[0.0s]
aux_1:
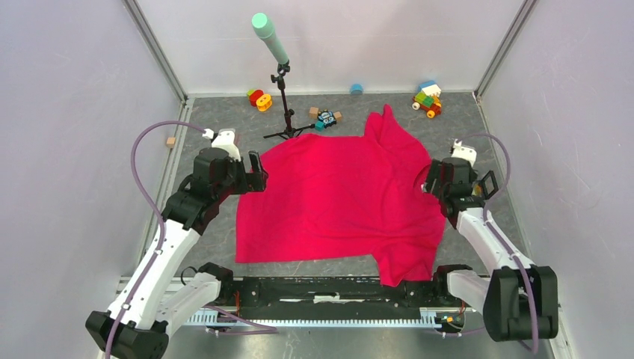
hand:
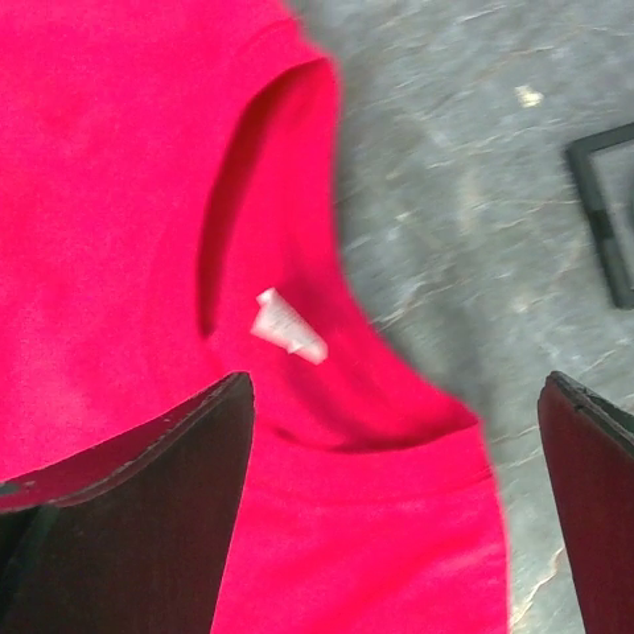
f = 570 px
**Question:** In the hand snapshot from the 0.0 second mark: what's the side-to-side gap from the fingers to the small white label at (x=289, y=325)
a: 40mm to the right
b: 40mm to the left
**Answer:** b

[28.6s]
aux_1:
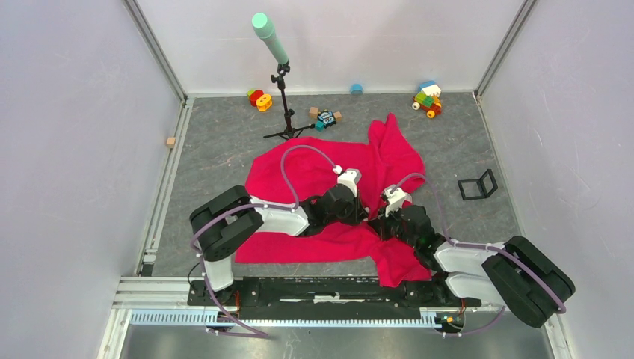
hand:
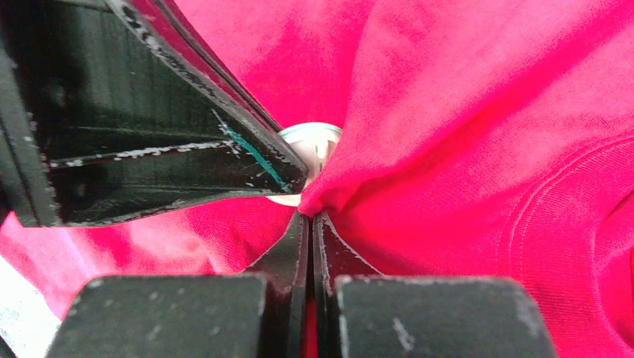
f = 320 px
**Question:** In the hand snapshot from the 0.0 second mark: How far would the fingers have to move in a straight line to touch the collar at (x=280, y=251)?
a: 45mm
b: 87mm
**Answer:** b

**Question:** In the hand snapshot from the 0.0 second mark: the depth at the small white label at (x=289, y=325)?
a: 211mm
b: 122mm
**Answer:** a

